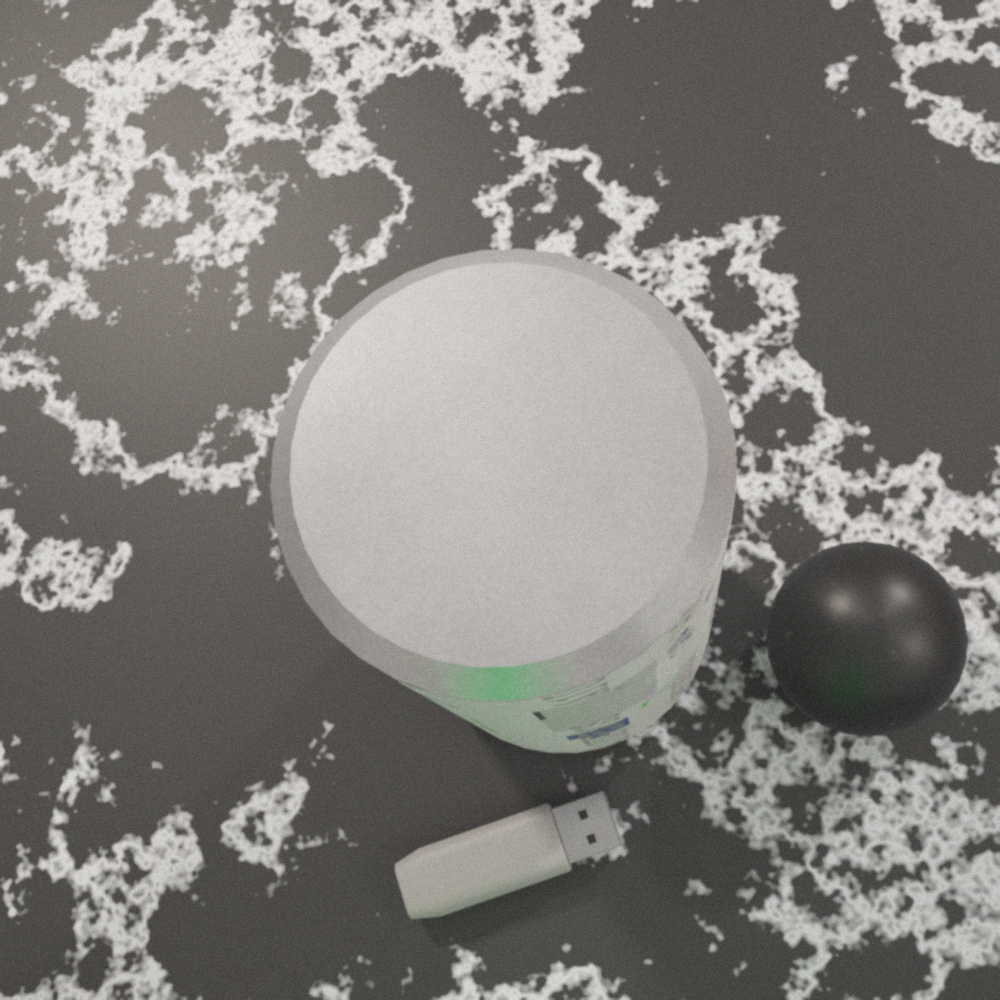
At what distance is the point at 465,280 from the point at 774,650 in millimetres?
116

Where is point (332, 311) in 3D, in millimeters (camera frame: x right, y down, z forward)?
(-42, -47, 320)

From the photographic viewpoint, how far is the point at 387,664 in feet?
0.572

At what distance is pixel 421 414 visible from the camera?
180mm

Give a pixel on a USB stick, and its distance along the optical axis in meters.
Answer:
(505, 856), 0.272 meters

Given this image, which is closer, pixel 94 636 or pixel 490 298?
pixel 490 298

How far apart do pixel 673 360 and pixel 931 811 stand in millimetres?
145

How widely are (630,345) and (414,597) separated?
0.046 metres

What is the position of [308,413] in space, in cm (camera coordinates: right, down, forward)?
(-2.7, -1.2, 18.2)

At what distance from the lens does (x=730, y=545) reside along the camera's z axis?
0.960 feet

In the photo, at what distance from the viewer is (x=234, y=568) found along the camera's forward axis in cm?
30.6

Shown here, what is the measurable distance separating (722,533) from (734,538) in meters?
0.122

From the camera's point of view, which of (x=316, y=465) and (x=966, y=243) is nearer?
(x=316, y=465)

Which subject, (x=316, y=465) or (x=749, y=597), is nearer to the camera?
(x=316, y=465)

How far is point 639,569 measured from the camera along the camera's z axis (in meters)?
0.170

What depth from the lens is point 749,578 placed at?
0.290 metres

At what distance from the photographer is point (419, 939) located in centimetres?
28.0

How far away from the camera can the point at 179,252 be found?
330 mm
